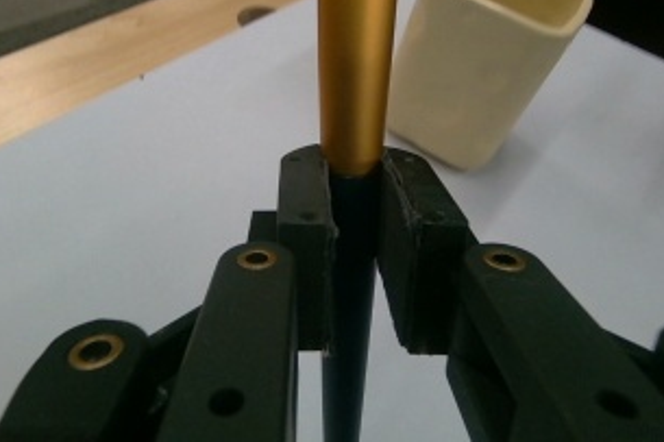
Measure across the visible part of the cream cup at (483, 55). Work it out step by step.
Real span ~ 8.0 cm
Opposite edges: (411, 14), (538, 86)
Apparent span = sqrt((538 - 411)**2 + (86 - 14)**2) = 146 px
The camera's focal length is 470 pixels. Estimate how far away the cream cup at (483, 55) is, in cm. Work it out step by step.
Depth = focal length * real span / apparent span = 470 * 8.0 / 146 = 25.8 cm
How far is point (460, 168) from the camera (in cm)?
31.3
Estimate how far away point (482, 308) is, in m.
0.065
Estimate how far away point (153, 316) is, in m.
0.222
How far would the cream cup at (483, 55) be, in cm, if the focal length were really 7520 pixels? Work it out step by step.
Depth = focal length * real span / apparent span = 7520 * 8.0 / 146 = 412.1 cm
